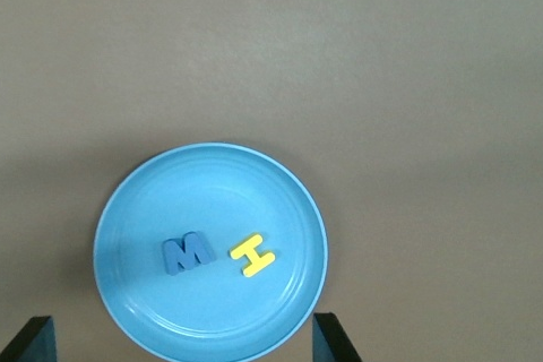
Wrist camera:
[request] How far off are the gripper fingertips from the blue plate at column 207, row 315?
[reply] 24.2 cm
